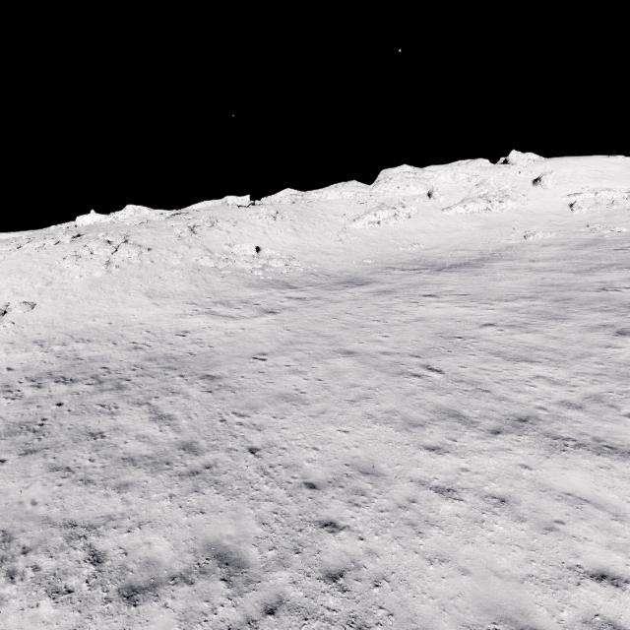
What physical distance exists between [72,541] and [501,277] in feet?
95.3

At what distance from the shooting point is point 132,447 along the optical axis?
10.3 meters

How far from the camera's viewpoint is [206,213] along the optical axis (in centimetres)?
4581

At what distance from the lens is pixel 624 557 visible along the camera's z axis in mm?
6855

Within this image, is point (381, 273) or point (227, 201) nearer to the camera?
point (381, 273)

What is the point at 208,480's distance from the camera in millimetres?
8859

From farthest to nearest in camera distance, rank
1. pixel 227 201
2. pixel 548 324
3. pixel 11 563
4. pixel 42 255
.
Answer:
pixel 227 201, pixel 42 255, pixel 548 324, pixel 11 563

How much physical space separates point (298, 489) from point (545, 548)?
5.84 m

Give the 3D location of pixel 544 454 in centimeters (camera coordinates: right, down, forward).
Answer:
(693, 420, 949)

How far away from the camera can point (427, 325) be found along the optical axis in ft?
59.3

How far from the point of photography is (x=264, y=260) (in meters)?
32.8

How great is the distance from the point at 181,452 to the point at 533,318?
18747 millimetres

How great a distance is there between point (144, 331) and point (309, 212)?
118ft

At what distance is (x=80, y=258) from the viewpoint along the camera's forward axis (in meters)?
31.2

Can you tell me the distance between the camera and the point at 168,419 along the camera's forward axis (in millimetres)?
11516

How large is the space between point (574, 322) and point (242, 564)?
1916cm

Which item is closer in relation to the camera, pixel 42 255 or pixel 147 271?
pixel 147 271

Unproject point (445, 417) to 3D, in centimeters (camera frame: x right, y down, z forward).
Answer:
(458, 361, 1106)

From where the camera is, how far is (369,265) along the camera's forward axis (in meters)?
34.2

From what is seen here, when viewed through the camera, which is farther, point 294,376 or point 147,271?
point 147,271

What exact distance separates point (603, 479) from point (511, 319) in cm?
1074

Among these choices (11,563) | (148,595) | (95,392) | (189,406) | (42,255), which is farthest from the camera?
(42,255)

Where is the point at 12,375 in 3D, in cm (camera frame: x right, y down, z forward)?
(-1525, 305, 1587)
